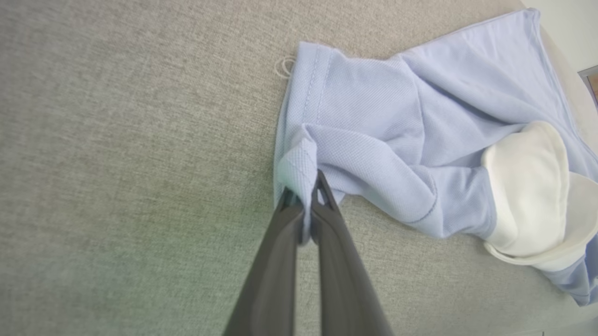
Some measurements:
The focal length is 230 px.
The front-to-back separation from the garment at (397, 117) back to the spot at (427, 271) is 2 centimetres.
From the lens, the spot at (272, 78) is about 12 centimetres away.
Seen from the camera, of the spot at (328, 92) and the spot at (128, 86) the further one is the spot at (328, 92).
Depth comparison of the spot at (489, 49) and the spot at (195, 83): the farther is the spot at (489, 49).
